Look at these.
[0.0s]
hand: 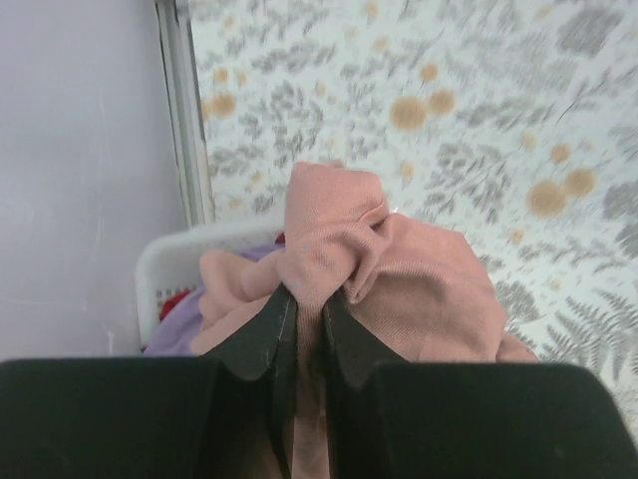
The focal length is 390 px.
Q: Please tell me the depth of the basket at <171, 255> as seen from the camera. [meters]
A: 0.378 meters
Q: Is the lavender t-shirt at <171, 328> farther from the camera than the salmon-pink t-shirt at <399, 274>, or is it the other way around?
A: the lavender t-shirt
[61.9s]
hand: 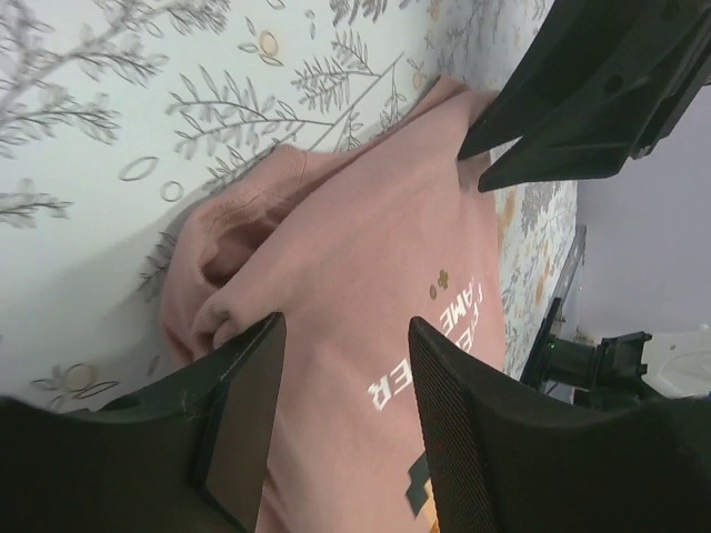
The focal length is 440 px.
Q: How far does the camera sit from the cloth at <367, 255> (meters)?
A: 0.185 meters
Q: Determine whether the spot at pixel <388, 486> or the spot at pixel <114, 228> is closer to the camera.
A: the spot at pixel <114, 228>
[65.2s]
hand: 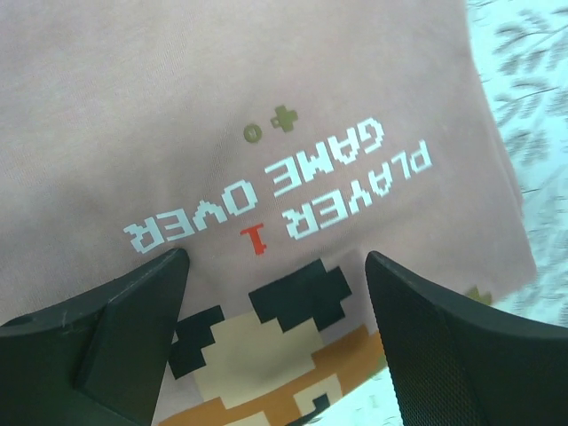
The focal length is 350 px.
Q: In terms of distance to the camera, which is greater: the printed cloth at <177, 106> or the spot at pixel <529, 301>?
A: the spot at pixel <529, 301>
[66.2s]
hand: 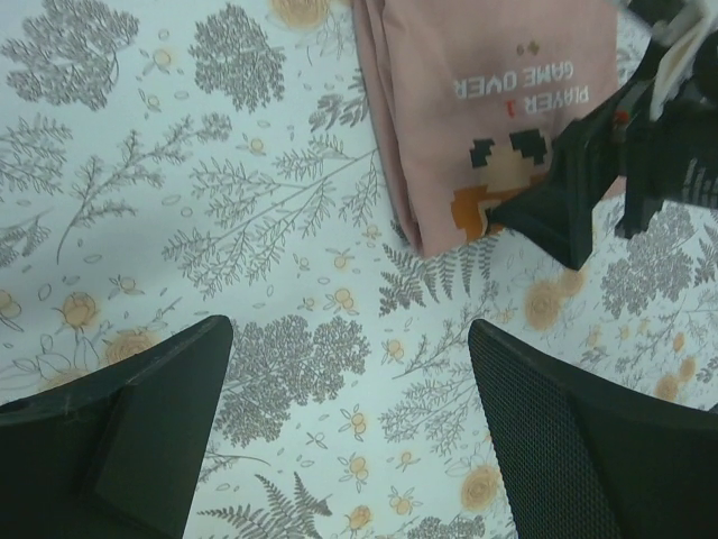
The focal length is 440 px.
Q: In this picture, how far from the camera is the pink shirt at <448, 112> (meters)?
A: 0.310 meters
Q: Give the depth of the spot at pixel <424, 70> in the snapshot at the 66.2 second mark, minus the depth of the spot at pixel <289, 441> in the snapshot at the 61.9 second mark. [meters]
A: 0.151 meters
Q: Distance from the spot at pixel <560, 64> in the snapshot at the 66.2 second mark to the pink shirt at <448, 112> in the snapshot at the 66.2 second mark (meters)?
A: 0.116 meters
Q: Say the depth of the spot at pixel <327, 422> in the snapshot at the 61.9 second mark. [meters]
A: 0.165 meters
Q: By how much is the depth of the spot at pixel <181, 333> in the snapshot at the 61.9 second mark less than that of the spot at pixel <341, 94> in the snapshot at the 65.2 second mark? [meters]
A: 0.034 meters
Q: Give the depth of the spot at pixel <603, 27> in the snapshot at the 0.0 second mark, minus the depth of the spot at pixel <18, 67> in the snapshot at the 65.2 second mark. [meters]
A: 0.302 meters
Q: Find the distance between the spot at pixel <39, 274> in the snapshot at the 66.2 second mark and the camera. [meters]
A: 0.243 meters
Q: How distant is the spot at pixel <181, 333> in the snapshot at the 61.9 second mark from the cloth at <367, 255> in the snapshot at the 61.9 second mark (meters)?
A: 0.085 meters
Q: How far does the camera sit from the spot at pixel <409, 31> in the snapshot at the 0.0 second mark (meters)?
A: 0.459 meters
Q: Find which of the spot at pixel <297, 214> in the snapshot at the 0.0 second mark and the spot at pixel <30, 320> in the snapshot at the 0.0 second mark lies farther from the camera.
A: the spot at pixel <30, 320> in the snapshot at the 0.0 second mark
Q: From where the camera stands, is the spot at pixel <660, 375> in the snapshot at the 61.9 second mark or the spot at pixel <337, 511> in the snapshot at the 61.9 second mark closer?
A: the spot at pixel <337, 511> in the snapshot at the 61.9 second mark
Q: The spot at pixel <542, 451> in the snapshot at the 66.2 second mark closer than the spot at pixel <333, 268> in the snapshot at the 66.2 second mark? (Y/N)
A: Y
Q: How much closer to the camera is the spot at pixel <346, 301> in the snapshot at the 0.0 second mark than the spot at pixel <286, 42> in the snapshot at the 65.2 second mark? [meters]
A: 0.031 meters
